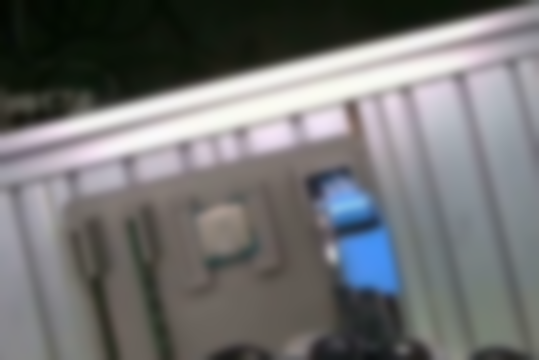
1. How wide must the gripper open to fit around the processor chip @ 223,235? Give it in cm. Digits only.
3
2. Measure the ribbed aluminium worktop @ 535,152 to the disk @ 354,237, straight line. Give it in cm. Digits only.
22
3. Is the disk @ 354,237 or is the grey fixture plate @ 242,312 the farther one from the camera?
grey fixture plate
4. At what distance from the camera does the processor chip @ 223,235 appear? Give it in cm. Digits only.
35
